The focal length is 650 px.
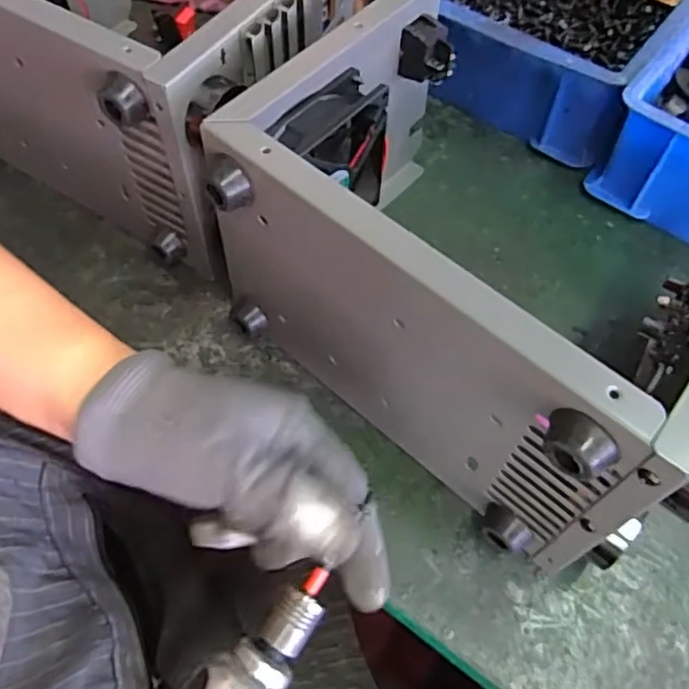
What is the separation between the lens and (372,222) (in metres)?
0.252

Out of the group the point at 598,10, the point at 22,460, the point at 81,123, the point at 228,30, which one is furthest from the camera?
the point at 598,10

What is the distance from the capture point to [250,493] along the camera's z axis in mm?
249

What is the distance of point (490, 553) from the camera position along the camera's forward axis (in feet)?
1.117

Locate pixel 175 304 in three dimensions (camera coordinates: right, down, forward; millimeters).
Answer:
(-105, -25, 406)

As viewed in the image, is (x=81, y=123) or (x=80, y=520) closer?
(x=81, y=123)

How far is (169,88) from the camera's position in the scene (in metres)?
0.293

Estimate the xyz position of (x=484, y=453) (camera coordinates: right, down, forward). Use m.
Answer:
(0.063, 0.049, 0.300)

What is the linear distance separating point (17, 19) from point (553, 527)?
1.163 ft

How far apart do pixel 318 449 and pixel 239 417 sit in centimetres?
3.7

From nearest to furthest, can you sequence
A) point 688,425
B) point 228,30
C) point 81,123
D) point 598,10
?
point 688,425
point 228,30
point 81,123
point 598,10

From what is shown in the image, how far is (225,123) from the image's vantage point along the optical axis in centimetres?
27.7

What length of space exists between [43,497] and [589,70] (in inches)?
17.37

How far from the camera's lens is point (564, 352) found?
226 mm

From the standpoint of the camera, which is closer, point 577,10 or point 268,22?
point 268,22

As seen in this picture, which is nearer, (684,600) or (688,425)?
(688,425)

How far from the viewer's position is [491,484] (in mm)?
315

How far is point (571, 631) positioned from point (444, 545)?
0.071 metres

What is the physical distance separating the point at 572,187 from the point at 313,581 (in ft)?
1.116

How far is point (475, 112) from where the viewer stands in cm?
49.7

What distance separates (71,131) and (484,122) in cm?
29.8

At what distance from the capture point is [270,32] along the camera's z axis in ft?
1.078

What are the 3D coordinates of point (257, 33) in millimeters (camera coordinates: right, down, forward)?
(-43, -154, 316)
